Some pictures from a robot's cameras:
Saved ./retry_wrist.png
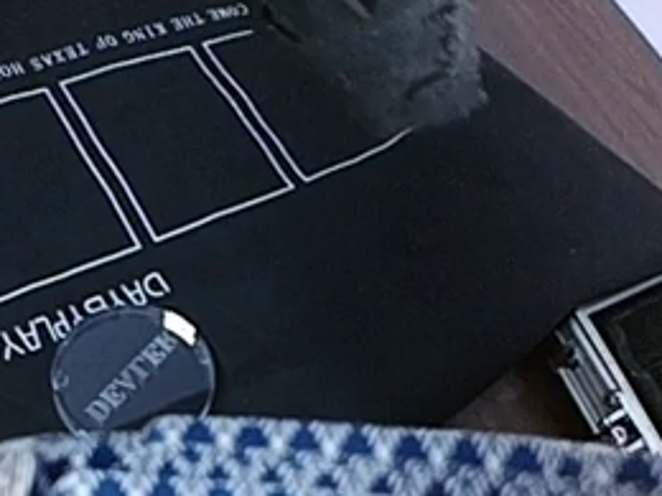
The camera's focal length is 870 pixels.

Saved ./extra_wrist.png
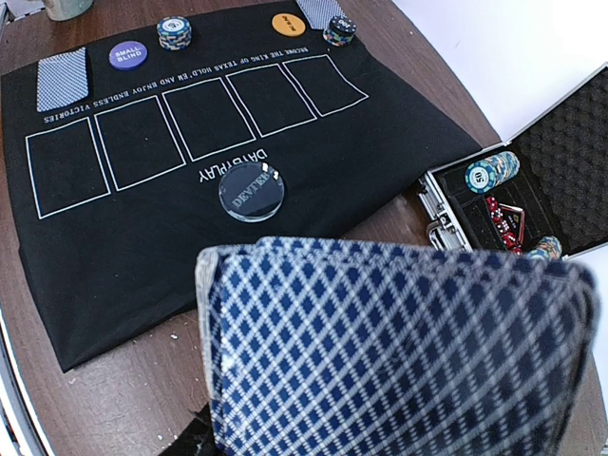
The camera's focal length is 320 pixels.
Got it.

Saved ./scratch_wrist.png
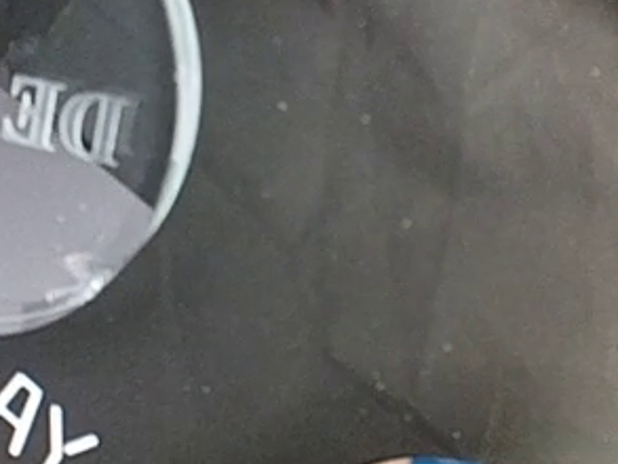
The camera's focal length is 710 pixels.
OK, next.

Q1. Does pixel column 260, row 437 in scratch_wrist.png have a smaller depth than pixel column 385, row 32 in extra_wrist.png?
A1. yes

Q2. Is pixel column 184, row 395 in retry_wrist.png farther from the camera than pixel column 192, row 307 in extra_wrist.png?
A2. yes

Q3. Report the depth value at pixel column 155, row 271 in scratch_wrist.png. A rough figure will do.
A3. approximately 9cm

